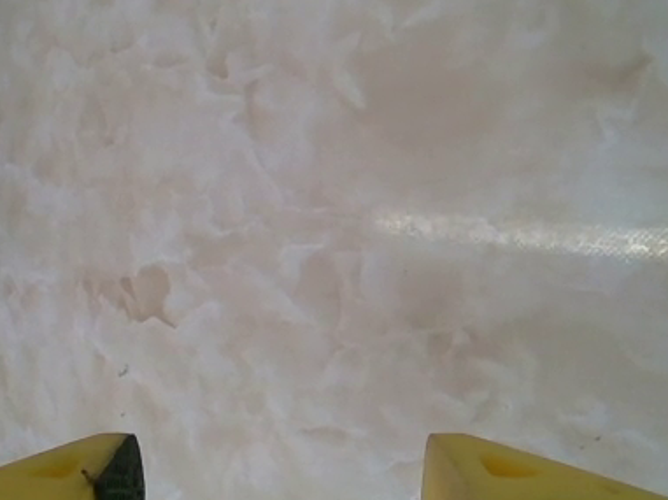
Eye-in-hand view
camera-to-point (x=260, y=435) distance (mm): 268
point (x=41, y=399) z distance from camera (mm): 389
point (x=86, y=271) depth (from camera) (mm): 346
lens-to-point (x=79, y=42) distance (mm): 335
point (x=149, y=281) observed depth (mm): 309
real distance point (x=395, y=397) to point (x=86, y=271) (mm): 192
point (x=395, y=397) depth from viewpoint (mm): 225
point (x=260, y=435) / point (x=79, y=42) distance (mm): 213
